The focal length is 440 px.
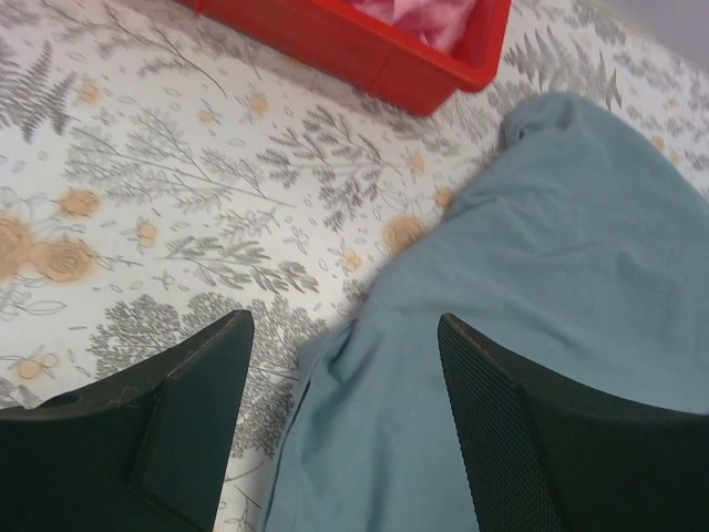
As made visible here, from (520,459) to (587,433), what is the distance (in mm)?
26

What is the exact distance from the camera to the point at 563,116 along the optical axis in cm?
40.8

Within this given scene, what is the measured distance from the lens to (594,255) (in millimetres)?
402

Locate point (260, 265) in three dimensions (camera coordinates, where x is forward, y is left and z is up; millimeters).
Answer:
(308, 60, 3)

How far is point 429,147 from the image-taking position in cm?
37.8

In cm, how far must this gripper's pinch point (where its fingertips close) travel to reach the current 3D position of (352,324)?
15.4

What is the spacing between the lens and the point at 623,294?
404 millimetres

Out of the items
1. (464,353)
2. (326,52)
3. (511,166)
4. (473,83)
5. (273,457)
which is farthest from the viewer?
(511,166)

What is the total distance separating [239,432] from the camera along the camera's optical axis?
0.279 m

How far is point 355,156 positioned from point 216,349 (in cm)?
26.8

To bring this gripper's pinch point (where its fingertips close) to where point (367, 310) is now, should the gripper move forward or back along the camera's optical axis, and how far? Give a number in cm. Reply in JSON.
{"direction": "forward", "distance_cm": 15.4}

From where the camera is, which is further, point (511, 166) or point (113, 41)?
point (511, 166)

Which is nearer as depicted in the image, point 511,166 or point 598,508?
point 598,508

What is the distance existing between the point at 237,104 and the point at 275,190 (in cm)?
7.4

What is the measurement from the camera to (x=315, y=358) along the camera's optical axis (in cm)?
29.4

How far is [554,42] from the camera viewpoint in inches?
18.21

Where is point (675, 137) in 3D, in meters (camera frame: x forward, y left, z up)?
(0.490, -0.376, 0.151)

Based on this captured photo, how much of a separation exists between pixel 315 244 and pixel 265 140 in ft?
0.293

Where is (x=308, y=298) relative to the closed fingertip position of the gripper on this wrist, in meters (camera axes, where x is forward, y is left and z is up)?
(0.164, 0.025, -0.003)

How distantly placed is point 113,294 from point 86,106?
13.3 centimetres

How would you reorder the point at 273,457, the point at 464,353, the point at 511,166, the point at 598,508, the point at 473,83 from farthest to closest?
the point at 511,166 → the point at 473,83 → the point at 273,457 → the point at 464,353 → the point at 598,508

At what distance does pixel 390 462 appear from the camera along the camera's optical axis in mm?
304

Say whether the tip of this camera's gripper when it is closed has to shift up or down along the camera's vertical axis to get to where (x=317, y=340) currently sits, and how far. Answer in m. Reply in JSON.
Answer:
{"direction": "down", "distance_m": 0.031}

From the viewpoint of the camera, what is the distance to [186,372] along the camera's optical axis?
9.4 cm

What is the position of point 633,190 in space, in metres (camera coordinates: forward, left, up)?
(0.440, -0.294, 0.082)

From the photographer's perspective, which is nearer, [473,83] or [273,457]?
[273,457]

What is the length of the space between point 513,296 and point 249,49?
293mm
